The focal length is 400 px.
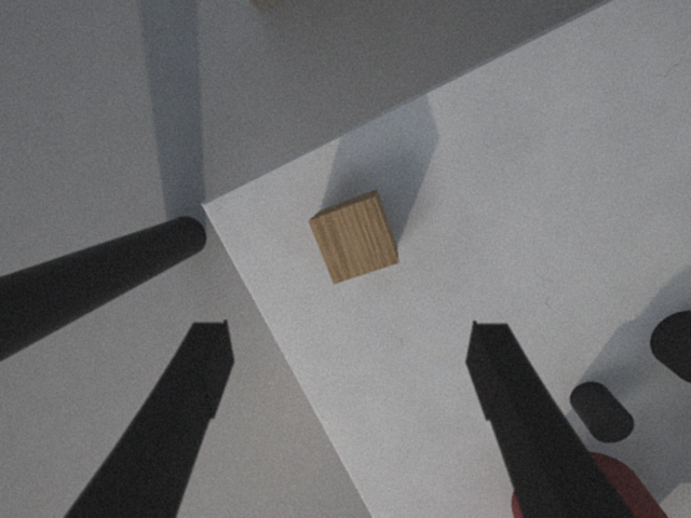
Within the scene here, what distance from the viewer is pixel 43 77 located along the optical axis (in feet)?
2.763

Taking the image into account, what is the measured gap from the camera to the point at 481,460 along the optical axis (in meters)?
0.256

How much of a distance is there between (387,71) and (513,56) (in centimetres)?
63.4

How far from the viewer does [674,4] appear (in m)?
0.181

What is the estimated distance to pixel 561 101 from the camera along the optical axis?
0.196 metres

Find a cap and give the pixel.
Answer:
[601, 412]

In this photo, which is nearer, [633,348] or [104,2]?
[633,348]

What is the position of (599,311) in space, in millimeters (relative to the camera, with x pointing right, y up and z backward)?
(141, -29, -222)

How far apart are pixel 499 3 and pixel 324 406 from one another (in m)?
0.780

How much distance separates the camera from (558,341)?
0.752ft

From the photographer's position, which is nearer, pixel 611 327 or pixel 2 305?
pixel 611 327

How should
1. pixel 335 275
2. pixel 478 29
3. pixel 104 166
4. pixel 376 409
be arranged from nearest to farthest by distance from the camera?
pixel 335 275, pixel 376 409, pixel 478 29, pixel 104 166

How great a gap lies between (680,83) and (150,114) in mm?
892

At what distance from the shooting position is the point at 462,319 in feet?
0.761

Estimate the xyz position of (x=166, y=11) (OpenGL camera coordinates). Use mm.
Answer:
(-350, 486, -782)

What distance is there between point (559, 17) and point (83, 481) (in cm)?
161.5

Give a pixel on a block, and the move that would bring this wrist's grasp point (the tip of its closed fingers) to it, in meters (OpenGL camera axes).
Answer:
(354, 236), offset (0.003, 0.030, -0.097)

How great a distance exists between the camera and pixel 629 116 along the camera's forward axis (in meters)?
0.195

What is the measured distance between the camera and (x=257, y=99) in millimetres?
809
